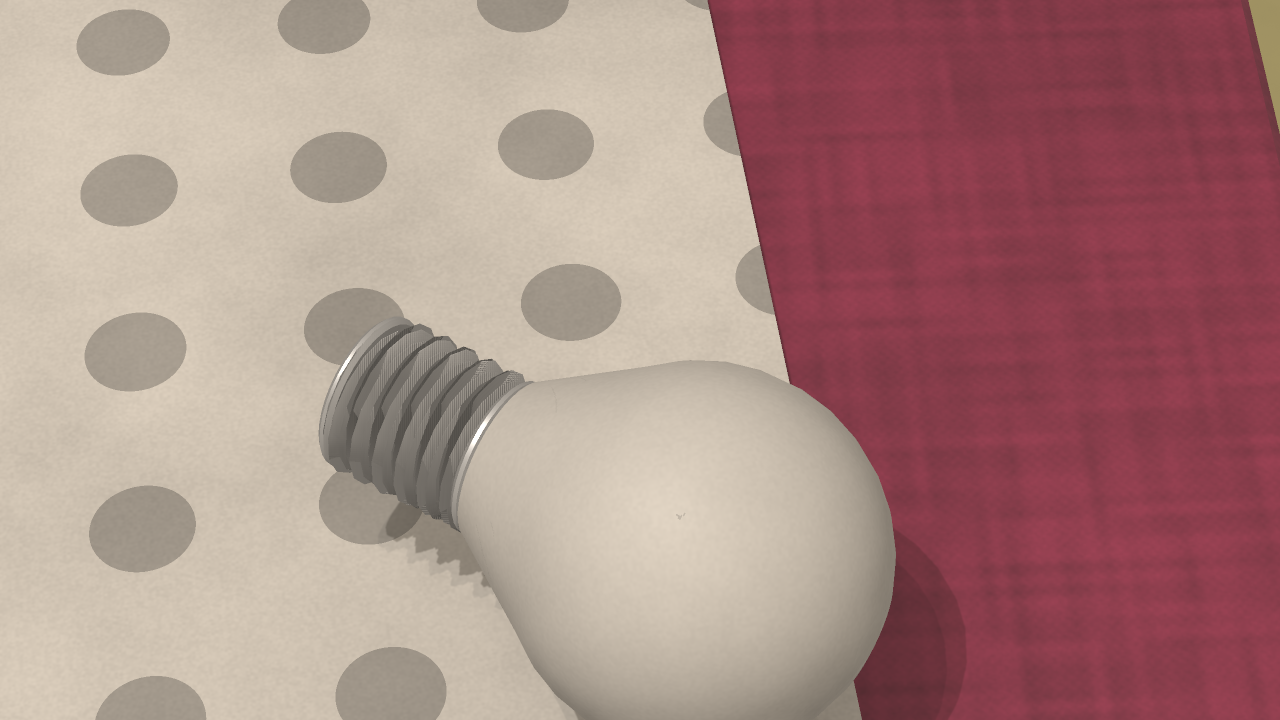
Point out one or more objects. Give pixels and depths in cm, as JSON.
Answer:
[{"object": "bulb", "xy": [636, 520], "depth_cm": 40.8}]

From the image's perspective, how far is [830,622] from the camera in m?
0.413

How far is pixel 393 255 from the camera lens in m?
0.509

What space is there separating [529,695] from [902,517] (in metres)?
0.068

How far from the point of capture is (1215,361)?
494 mm

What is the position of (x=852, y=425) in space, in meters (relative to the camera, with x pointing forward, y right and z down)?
(0.487, 0.035, 0.011)

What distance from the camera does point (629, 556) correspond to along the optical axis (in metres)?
0.407

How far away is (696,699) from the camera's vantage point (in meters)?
0.412

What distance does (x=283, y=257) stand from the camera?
1.670 feet

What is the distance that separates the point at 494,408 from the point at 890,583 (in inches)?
2.48

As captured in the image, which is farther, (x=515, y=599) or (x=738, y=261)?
(x=738, y=261)

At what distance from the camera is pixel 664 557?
0.406 metres

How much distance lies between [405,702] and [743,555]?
0.073m

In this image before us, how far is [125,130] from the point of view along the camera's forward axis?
52.8cm

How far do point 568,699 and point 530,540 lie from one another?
24 mm

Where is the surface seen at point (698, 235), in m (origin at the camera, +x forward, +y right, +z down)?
(0.511, 0.010, -0.021)

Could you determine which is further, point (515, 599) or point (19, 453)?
point (19, 453)

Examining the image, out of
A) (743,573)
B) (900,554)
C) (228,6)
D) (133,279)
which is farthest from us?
(228,6)
